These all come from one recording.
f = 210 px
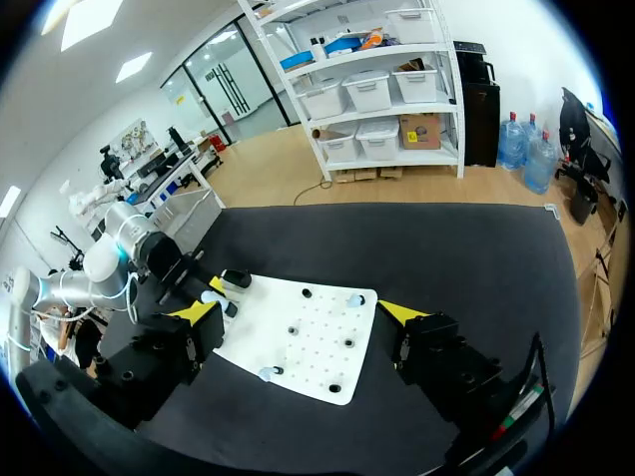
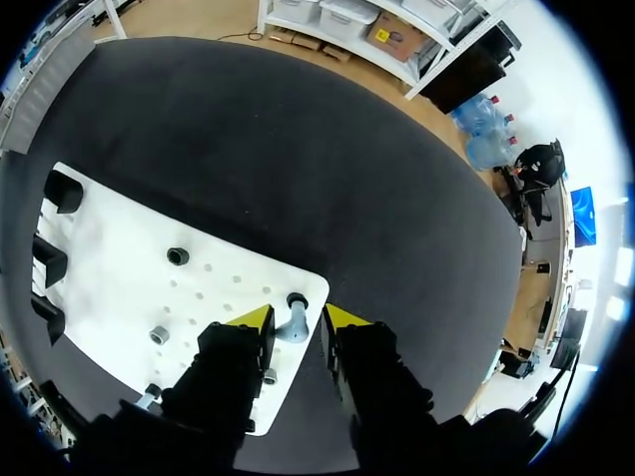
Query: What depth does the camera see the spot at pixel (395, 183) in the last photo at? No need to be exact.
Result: About 0.16 metres from the camera.
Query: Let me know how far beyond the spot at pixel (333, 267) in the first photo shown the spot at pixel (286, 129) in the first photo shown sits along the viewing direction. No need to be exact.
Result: 2.95 metres.
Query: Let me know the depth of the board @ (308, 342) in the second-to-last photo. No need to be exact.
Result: Looks like 0.26 metres.
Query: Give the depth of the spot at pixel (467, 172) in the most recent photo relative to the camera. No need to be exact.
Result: 0.19 metres, roughly.
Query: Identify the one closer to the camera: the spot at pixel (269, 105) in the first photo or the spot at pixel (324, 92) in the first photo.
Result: It looks like the spot at pixel (324, 92) in the first photo is nearer.
